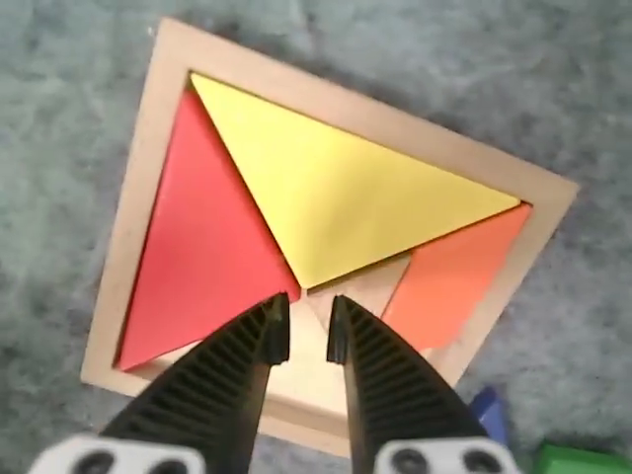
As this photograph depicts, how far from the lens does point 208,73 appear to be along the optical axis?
120mm

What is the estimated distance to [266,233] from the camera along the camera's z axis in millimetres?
135

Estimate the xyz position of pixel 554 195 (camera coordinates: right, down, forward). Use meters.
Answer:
(0.069, -0.010, 0.127)

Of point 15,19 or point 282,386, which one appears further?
point 282,386

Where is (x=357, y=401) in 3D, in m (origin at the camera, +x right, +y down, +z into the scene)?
(0.009, 0.034, 0.089)

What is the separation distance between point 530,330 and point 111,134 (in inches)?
5.94

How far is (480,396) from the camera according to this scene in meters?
0.166

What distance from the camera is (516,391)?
0.166 meters

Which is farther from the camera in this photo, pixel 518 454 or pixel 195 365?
pixel 518 454

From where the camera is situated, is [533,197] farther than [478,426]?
Yes

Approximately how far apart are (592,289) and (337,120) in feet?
0.334

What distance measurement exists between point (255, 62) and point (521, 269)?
3.85 inches

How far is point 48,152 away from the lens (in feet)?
0.452

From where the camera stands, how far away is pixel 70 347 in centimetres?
16.6

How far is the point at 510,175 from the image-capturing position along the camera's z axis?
125mm

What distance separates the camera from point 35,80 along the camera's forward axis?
0.426 ft

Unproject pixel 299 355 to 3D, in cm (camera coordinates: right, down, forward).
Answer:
(-0.4, 4.4, 16.1)

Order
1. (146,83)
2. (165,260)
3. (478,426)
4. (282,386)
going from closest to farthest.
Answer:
(478,426) → (146,83) → (165,260) → (282,386)

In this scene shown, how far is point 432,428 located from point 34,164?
0.135 m

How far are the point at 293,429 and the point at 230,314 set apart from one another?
5.5cm

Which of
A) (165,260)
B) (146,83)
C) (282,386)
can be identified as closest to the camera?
(146,83)

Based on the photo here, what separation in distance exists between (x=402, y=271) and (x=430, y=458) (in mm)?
69

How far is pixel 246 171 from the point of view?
0.419 ft
